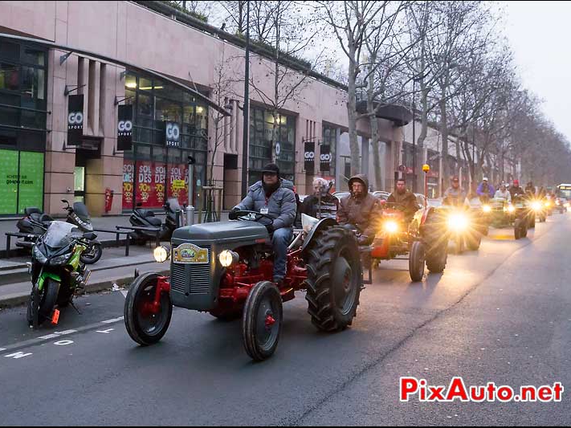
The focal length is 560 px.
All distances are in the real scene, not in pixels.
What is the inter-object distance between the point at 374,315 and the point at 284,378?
3079 millimetres

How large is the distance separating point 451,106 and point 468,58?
10.1 m

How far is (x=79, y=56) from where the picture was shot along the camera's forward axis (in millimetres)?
2658

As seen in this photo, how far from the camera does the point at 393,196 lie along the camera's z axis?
1203cm

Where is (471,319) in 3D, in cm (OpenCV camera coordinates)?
(253, 144, 765)

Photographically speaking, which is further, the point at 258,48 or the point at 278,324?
the point at 258,48

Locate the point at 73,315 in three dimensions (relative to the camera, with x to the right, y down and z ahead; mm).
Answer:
(-2766, 1320, 7358)

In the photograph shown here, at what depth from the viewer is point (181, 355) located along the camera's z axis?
217 inches

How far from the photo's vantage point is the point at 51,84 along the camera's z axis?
2427mm

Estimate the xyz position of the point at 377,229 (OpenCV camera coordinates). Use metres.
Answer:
(1.60, 0.27, 9.81)

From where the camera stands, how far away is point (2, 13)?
149cm

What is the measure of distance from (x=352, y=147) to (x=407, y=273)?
17.8 meters

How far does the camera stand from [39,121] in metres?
3.95

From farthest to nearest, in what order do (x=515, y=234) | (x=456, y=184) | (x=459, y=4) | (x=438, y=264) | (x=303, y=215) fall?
1. (x=459, y=4)
2. (x=515, y=234)
3. (x=456, y=184)
4. (x=438, y=264)
5. (x=303, y=215)

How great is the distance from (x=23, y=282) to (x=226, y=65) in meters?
20.2

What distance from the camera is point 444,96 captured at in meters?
39.5

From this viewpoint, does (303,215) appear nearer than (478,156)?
Yes

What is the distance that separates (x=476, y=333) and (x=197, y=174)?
24188mm

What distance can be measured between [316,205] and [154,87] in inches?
230

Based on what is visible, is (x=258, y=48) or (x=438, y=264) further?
(x=258, y=48)

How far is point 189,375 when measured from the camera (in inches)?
192

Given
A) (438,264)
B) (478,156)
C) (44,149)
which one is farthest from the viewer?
(478,156)

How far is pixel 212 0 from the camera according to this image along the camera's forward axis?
16.2 metres
